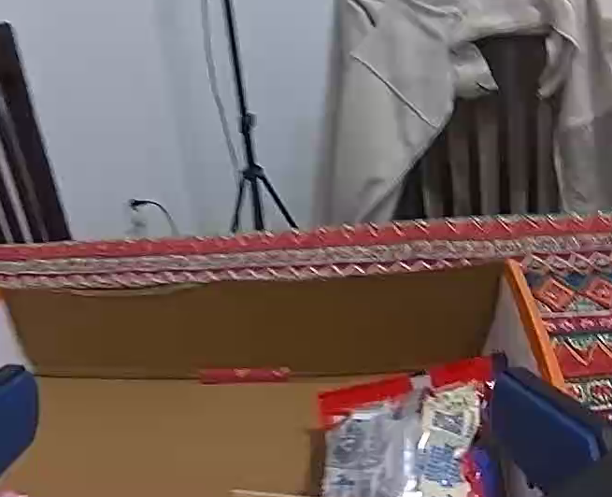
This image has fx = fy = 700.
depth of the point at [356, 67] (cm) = 112.5
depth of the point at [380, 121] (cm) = 112.8
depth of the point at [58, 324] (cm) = 43.7
